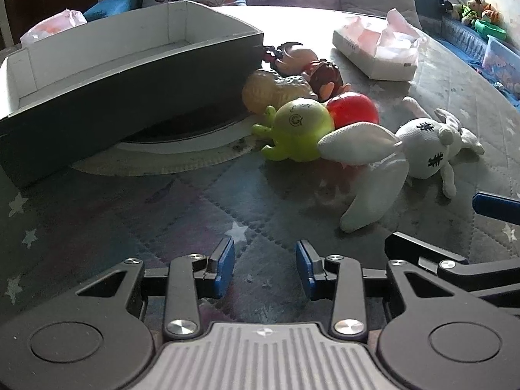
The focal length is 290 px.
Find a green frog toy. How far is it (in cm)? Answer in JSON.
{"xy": [297, 127], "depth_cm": 20.3}
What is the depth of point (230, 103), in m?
0.296
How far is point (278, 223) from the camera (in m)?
0.197
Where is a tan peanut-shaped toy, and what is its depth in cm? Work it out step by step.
Location: (274, 89)
Endpoints: (241, 97), (304, 79)
Apparent size = sqrt((304 - 241)^2 + (97 - 79)^2) = 66 px
Real size ≈ 6.3 cm
Depth = focal length * real size / apparent size = 290 * 6.3 / 66 = 27.7 cm
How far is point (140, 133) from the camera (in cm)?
25.4
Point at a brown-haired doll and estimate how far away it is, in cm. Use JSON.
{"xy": [318, 70], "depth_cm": 26.6}
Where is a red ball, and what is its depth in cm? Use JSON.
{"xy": [353, 108], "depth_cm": 22.3}
